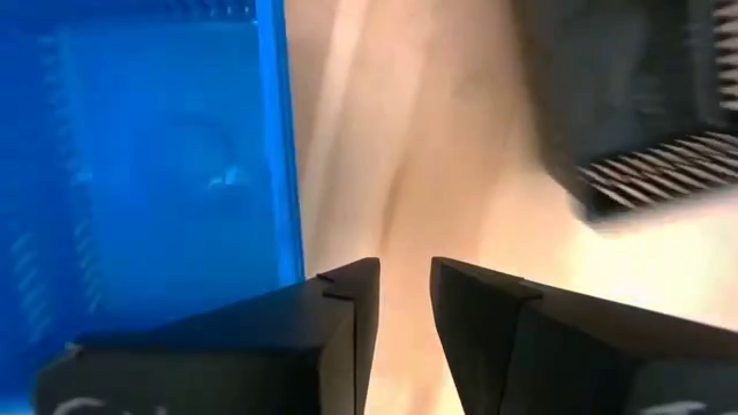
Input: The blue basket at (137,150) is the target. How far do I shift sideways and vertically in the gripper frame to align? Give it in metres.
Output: Left 0.127 m, then up 0.021 m
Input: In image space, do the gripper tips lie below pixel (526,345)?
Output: No
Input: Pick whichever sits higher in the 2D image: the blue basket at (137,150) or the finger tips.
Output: The blue basket at (137,150)
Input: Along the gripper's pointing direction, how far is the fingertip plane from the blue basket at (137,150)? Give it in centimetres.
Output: 8.7 cm
